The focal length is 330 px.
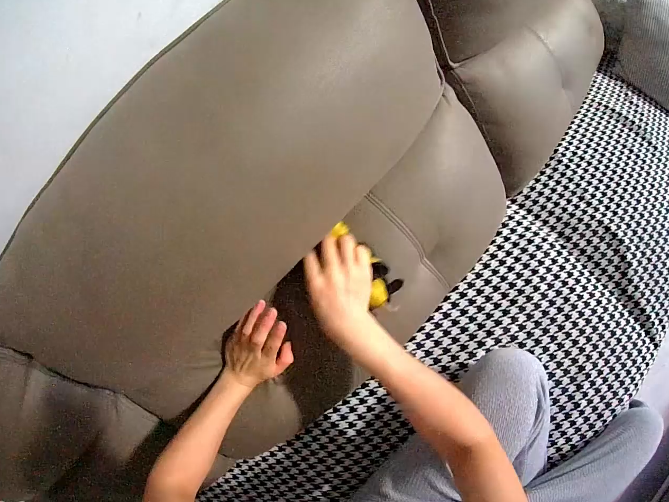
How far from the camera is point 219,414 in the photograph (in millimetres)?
428

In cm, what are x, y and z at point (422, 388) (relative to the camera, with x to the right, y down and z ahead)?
(10.6, 16.0, 34.9)

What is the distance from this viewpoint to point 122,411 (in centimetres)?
46.3

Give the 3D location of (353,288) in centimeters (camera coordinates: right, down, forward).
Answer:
(2.3, 4.5, 39.5)

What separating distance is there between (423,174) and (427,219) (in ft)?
0.219

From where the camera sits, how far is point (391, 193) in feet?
1.460

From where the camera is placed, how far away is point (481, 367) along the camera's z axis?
0.429m

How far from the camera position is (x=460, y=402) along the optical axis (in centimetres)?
35.1

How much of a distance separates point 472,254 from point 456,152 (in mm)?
187

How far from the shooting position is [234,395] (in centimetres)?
44.6

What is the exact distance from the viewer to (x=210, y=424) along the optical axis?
0.416m

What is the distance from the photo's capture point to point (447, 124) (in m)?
0.474

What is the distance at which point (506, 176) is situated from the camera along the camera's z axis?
0.595 meters

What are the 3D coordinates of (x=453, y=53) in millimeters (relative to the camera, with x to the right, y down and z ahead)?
(221, -339, 471)
